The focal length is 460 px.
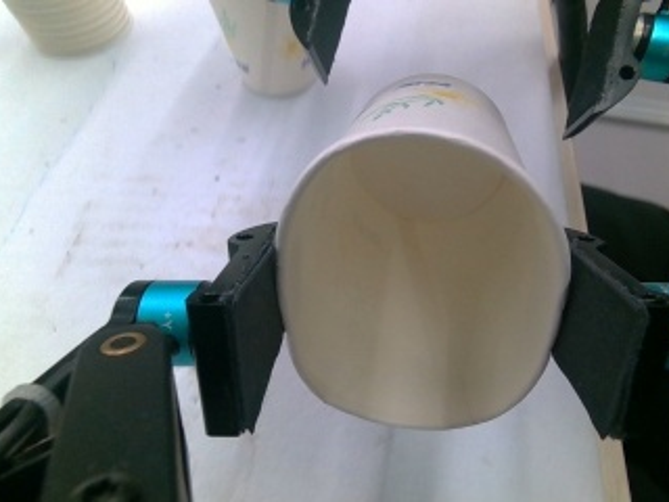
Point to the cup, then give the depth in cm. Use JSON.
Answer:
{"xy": [425, 304], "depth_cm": 12.6}

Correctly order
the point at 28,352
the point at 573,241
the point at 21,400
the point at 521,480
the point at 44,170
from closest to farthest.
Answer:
1. the point at 21,400
2. the point at 573,241
3. the point at 521,480
4. the point at 28,352
5. the point at 44,170

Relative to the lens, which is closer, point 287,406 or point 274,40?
point 287,406

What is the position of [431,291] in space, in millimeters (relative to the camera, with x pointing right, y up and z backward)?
(28, -12, -130)

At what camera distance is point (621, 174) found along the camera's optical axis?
0.908 meters

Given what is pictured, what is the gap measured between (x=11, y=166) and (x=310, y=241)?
0.870 ft

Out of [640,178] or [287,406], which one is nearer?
[287,406]

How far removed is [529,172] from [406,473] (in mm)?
177

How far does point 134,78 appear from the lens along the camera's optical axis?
1.065 feet

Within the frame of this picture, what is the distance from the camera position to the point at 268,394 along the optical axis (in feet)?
0.657

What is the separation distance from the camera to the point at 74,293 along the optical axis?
0.236 meters

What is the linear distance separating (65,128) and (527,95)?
0.986 ft

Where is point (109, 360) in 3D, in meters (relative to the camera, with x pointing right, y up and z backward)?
(-0.033, -0.016, -0.069)

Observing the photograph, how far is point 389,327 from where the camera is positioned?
0.119 m

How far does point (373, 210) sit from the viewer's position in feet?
0.504

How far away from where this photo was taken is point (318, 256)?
0.367ft

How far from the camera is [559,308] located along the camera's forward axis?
8.6cm

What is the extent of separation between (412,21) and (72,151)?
0.255 metres
